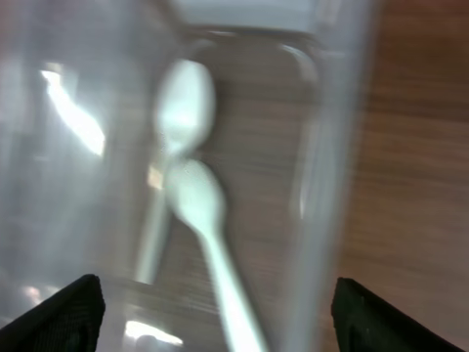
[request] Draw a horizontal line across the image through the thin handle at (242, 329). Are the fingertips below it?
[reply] No.
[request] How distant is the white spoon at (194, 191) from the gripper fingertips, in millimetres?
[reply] It measures 139 millimetres.
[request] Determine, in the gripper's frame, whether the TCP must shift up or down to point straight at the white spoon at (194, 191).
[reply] It's down.
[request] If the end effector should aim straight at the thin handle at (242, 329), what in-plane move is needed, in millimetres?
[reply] Roughly 18 millimetres right and 125 millimetres down.
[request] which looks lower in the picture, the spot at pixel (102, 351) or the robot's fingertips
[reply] The spot at pixel (102, 351) is lower in the picture.
